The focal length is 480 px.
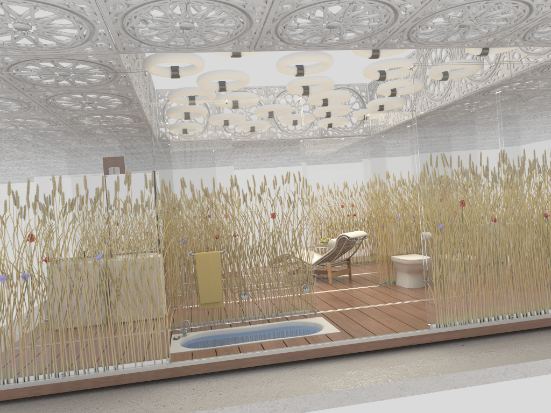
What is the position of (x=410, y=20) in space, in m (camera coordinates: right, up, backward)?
(1.13, 1.56, -4.01)

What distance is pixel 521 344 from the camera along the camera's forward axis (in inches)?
179

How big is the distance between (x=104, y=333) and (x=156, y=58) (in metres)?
2.94

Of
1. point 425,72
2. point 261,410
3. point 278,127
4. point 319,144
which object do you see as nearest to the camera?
point 261,410

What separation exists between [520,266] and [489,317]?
0.60 meters

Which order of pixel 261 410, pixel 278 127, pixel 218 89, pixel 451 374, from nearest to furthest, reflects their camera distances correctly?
pixel 261 410 < pixel 451 374 < pixel 278 127 < pixel 218 89

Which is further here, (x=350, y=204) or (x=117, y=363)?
(x=350, y=204)

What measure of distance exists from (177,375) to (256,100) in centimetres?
315

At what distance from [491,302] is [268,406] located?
2.53m

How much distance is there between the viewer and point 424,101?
15.3ft

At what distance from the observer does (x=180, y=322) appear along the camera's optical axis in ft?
17.8

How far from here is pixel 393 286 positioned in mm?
7092

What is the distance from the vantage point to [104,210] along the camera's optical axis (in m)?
4.11

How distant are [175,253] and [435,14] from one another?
3.58 meters

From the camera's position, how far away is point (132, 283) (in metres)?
4.15

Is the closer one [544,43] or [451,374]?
[451,374]

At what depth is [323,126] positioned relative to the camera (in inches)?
418

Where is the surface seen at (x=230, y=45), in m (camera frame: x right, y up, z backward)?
(-0.40, 1.44, -4.29)

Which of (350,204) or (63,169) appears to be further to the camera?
(350,204)

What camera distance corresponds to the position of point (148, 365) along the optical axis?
4.16 metres

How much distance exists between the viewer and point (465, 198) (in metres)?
4.72

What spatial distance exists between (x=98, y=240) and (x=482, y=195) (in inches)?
144

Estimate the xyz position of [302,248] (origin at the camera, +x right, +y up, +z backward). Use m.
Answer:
(0.32, -0.50, -5.70)
